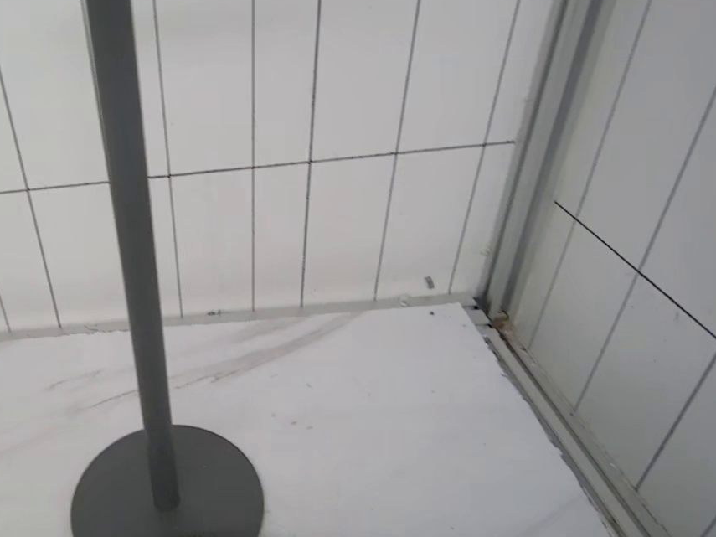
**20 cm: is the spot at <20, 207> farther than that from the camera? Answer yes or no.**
yes

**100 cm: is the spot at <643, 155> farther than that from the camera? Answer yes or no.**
no

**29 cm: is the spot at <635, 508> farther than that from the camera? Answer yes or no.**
yes

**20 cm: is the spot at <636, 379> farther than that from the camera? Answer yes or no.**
yes

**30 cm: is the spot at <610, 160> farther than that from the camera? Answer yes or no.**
yes

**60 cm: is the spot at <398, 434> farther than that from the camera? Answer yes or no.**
no

